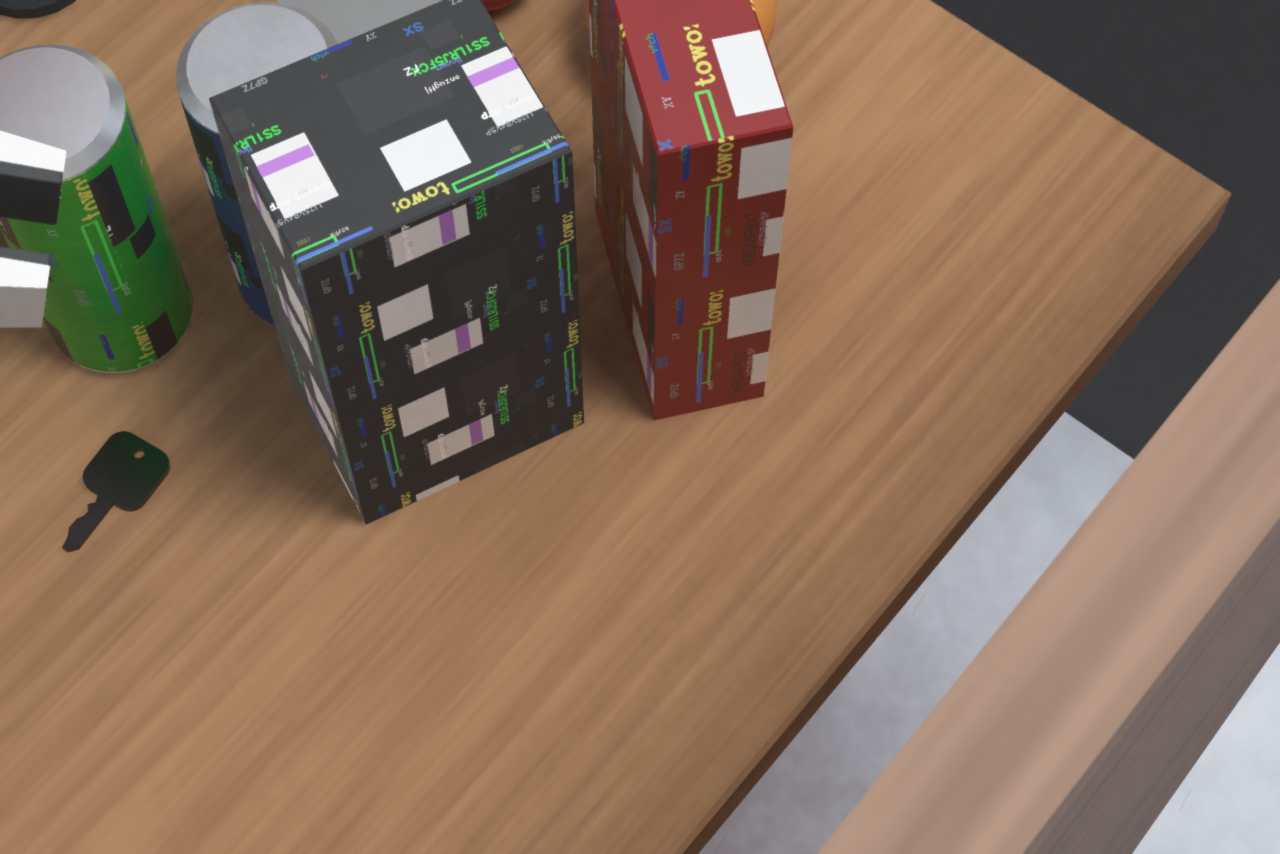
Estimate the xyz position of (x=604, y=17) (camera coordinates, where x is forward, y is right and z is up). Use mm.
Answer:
(718, -11, 128)

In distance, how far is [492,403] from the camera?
2.542 feet

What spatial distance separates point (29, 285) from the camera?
0.413 metres

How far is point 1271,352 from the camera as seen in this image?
0.322 m

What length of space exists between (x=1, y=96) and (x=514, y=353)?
181 mm

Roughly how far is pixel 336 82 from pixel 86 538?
0.216 meters

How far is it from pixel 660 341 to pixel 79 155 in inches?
7.77

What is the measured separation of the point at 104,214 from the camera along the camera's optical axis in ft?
2.434

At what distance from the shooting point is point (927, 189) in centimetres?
86.8

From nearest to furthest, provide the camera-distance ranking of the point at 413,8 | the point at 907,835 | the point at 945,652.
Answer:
the point at 907,835 → the point at 413,8 → the point at 945,652

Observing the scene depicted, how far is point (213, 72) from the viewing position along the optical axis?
2.392 ft

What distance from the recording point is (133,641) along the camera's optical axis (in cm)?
78.7

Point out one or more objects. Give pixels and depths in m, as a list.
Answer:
- can (102,214): 0.741 m
- key (118,482): 0.810 m

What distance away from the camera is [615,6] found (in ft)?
2.269

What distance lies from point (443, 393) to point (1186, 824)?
1.015 metres

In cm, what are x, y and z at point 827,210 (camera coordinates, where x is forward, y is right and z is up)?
(86.4, 7.0, 8.1)

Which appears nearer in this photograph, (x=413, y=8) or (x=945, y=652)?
(x=413, y=8)

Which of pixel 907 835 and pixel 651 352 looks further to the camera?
pixel 651 352
